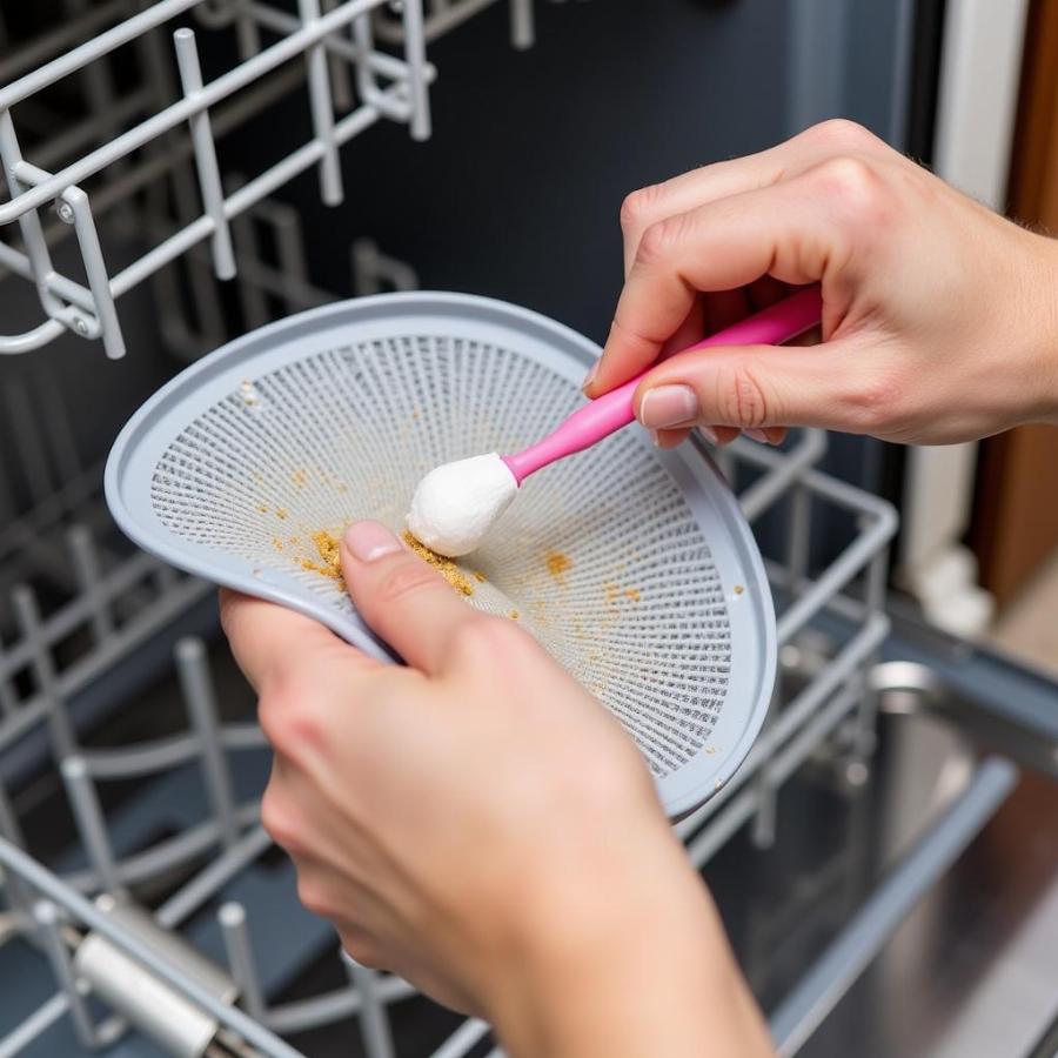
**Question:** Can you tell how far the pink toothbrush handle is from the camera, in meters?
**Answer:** 0.746

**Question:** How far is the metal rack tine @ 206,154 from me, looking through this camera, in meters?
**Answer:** 0.718

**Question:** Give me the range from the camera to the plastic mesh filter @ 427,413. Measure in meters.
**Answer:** 0.778

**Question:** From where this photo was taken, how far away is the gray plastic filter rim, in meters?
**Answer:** 0.788

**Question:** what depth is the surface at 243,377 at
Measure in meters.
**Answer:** 0.749

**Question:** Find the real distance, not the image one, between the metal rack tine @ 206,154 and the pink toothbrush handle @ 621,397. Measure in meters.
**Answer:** 0.143

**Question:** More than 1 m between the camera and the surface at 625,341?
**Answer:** no

